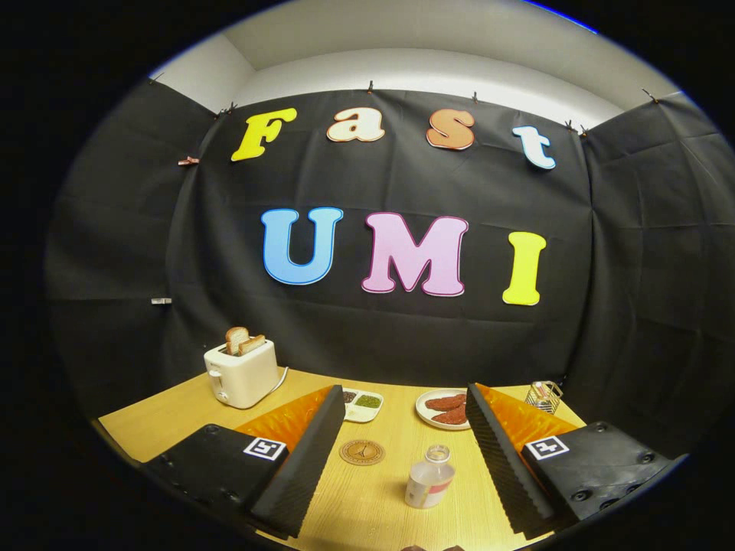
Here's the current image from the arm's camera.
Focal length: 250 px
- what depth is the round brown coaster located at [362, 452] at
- about 14.5 inches
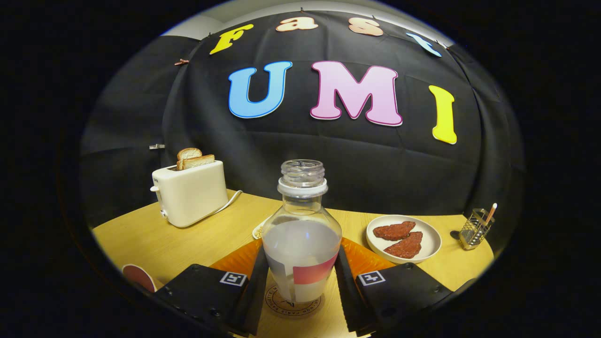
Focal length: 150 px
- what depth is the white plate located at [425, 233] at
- about 10.7 inches
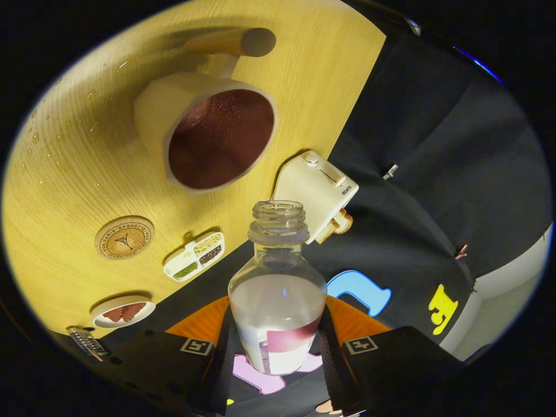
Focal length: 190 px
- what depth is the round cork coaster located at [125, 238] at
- about 7.3 inches
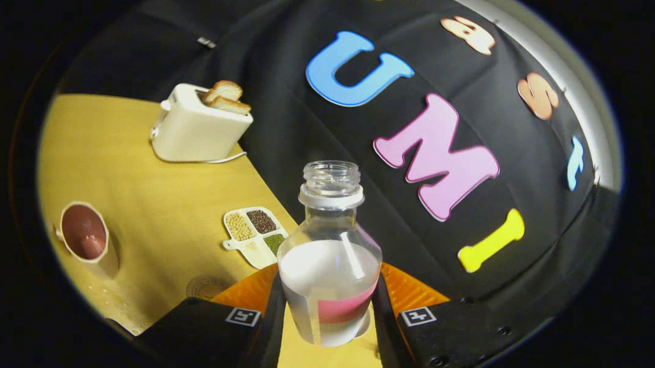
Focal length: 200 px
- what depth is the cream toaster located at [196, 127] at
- about 12.7 inches
